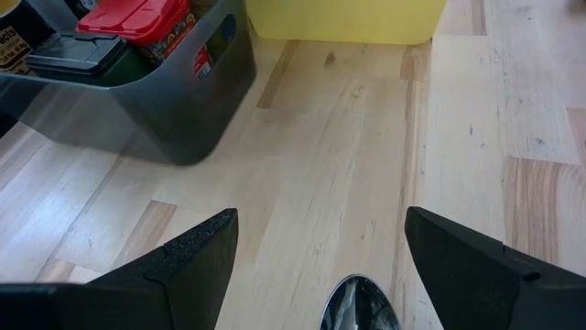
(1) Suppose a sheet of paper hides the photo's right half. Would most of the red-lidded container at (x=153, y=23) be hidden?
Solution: No
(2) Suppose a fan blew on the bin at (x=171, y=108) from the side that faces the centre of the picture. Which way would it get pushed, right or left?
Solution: Left
